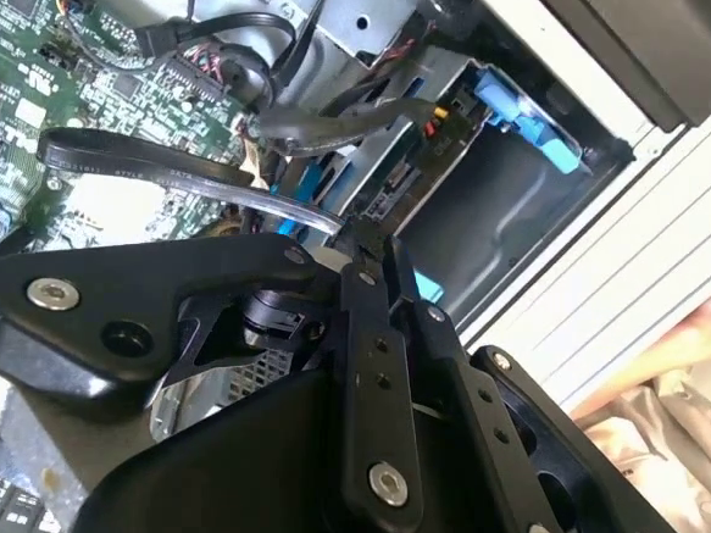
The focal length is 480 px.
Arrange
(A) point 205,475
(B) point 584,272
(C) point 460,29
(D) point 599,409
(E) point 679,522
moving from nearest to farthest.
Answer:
1. (A) point 205,475
2. (C) point 460,29
3. (B) point 584,272
4. (E) point 679,522
5. (D) point 599,409

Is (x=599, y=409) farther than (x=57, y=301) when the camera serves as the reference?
Yes

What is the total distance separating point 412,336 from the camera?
116mm

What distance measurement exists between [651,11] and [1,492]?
42.2 centimetres

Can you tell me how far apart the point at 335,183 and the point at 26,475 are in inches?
6.84

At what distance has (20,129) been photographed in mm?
277

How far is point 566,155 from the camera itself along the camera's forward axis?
171 mm

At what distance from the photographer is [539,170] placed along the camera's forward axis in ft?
0.72

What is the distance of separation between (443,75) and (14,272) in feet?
0.48

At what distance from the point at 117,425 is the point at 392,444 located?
39 millimetres

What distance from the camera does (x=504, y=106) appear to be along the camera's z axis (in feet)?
0.53

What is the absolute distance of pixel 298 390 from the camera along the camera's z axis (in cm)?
8.2

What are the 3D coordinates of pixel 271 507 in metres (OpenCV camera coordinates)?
(-0.011, 0.031, 0.061)

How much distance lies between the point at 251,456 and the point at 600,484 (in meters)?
0.06

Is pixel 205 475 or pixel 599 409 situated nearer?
pixel 205 475

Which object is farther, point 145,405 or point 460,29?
point 460,29

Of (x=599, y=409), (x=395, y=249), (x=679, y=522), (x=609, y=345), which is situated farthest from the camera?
(x=599, y=409)

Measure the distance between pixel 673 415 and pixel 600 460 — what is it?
75.1cm

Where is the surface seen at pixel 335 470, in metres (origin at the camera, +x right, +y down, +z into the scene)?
(-0.003, 0.028, 0.065)

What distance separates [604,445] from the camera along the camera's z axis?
634mm

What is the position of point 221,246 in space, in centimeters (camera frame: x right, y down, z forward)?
(-2.7, -0.4, 9.9)

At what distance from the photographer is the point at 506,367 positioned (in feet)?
0.37

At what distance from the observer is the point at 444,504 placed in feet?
0.24
